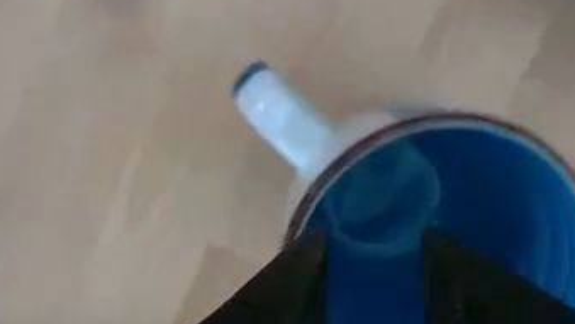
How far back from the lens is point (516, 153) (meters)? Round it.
0.15 m
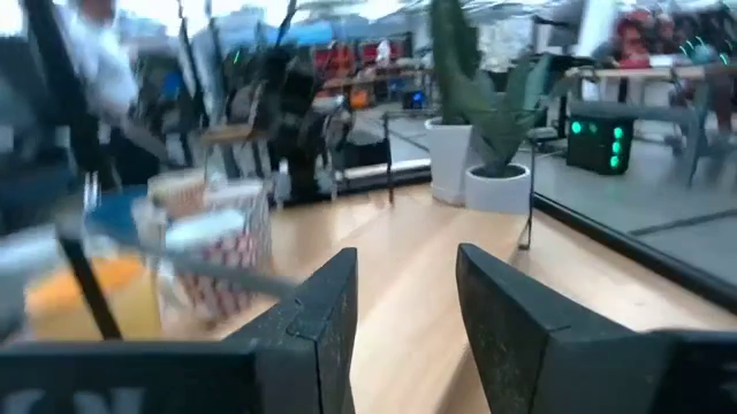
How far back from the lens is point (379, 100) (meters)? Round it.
3.91 m
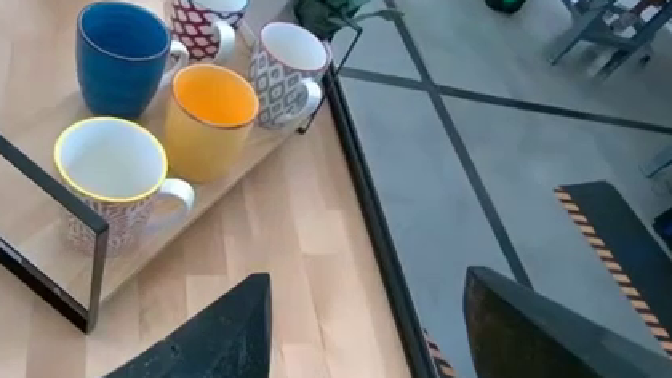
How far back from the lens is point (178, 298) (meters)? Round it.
0.51 m
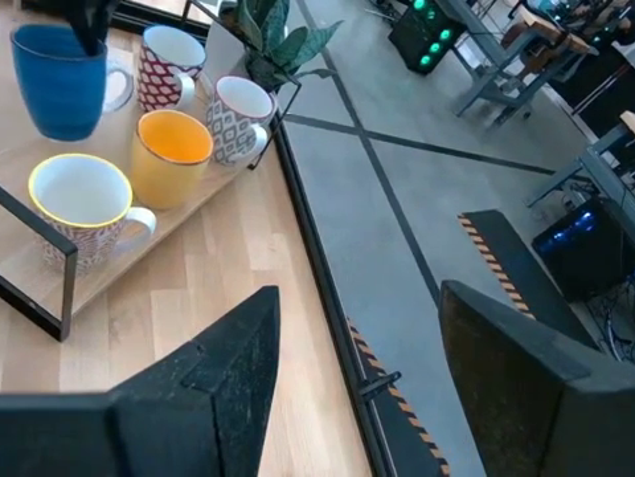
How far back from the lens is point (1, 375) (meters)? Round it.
0.39 m
